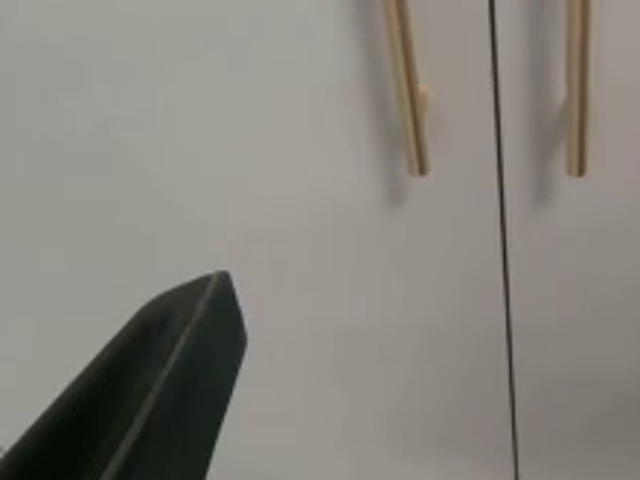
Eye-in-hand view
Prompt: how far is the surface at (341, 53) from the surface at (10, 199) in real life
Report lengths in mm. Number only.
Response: 208

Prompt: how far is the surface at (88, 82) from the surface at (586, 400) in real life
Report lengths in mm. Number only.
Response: 345

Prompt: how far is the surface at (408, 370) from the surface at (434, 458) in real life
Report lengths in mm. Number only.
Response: 102

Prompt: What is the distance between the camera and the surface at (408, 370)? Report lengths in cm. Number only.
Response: 60.2

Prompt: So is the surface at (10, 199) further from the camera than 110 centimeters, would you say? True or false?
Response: False

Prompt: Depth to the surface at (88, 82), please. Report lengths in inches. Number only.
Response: 19.1

